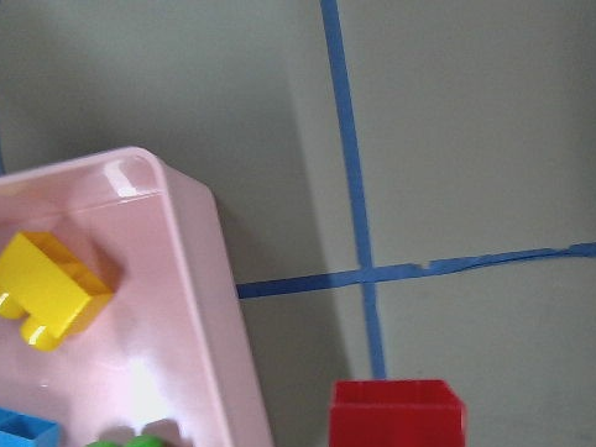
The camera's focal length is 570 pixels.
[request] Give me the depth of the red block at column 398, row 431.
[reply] 12.8 centimetres, roughly.
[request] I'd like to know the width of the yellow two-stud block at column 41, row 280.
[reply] Just about 6.8 centimetres.
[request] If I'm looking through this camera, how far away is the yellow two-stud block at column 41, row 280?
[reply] It's about 36.6 centimetres away.
